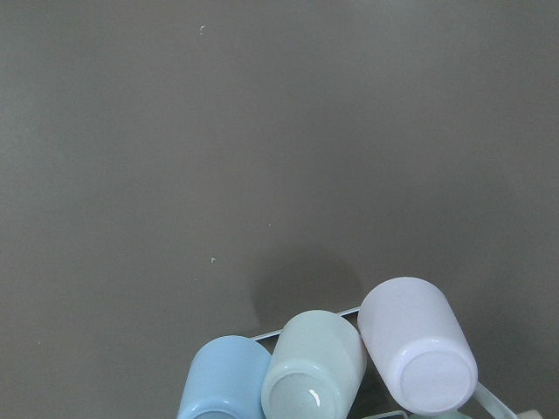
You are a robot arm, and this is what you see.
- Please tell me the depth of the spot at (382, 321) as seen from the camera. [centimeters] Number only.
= 29.8
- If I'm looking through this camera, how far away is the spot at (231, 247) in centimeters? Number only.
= 43.7
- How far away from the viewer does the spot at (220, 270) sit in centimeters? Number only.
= 43.5
